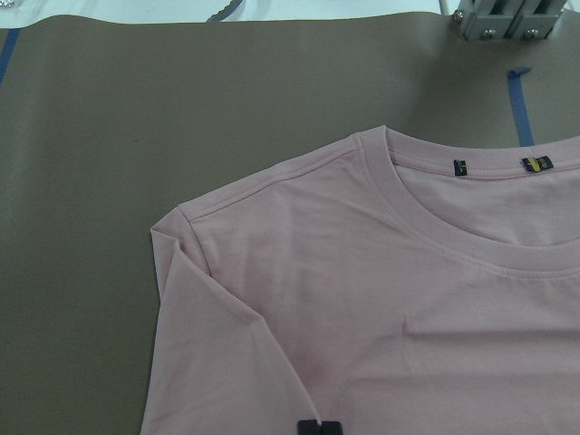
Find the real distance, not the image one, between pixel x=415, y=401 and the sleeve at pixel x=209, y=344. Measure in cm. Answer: 11.9
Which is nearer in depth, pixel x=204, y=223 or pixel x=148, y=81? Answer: pixel x=204, y=223
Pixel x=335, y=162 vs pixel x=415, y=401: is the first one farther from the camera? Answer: yes
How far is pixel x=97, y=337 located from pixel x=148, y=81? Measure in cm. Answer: 19.3
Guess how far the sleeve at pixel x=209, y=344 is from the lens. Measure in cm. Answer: 24.3
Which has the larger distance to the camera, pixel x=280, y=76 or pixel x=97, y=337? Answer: pixel x=280, y=76
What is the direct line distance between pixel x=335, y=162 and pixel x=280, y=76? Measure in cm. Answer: 8.7
